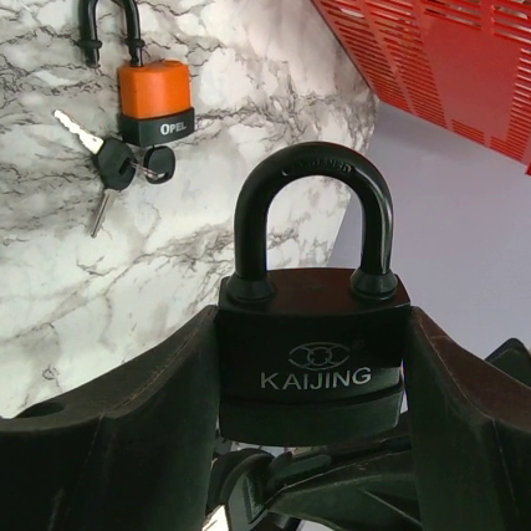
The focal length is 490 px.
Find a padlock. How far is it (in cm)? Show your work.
Position in the image: (310, 336)
Edges: (219, 294), (406, 294)
Span in pixels = 406 − 219 = 187 px
True span ≈ 5.1 cm
Depth = focal length × true span ÷ span in pixels = 490 × 5.1 ÷ 187 = 13.4 cm
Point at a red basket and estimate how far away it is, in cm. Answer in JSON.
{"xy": [495, 44], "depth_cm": 31.9}
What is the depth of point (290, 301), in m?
0.13
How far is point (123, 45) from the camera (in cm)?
26.2
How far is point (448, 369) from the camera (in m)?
0.09
